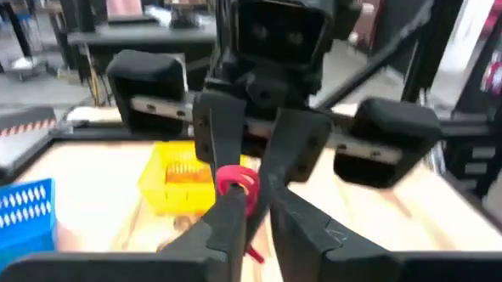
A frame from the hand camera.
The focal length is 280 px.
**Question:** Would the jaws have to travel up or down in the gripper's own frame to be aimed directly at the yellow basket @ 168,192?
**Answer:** down

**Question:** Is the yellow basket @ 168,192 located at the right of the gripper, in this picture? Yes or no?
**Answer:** no

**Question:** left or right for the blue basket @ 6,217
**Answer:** left

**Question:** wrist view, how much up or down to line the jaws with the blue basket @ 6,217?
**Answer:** down 15.8 cm

